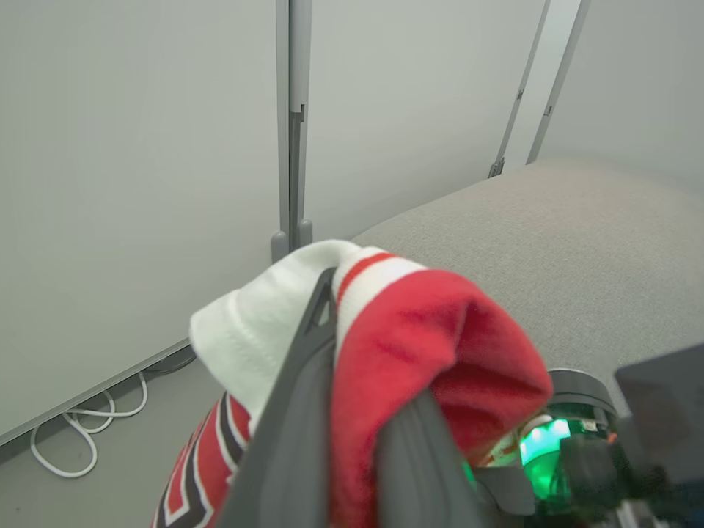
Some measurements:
distance from camera to point (307, 380): 65 mm
range point (389, 184) to the clothing @ (432, 330): 974 mm
closer to viewer the clothing @ (432, 330) vs point (400, 204): The clothing @ (432, 330)
point (389, 184) or point (608, 203) in front: Point (608, 203)
point (358, 383) depth value: 62 mm
